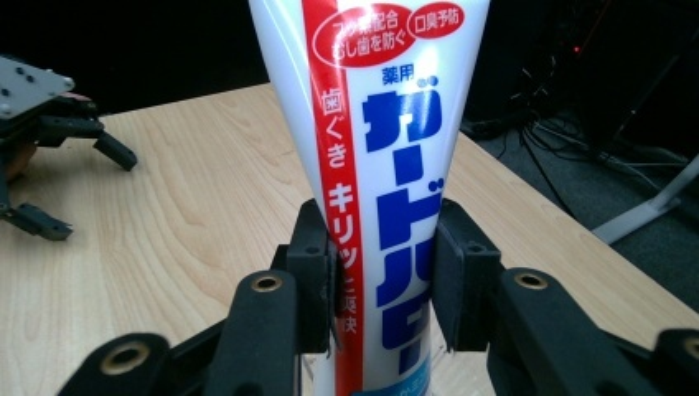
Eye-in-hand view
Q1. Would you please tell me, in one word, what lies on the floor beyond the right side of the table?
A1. Cables

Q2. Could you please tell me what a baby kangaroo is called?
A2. A joey

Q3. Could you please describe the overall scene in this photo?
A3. A black gripper is holding an upright white tube with a red stripe and large blue Japanese lettering above a light wooden table. Another robotic gripper is partly visible on the left. The background is dark, with some cables on the floor at the right.

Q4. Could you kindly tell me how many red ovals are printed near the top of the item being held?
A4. There are two red ovals printed near the top.

Q5. the spot at pixel (276, 183) vs the white toothpaste tube near (375, 155), which is further away
A5. the spot at pixel (276, 183)

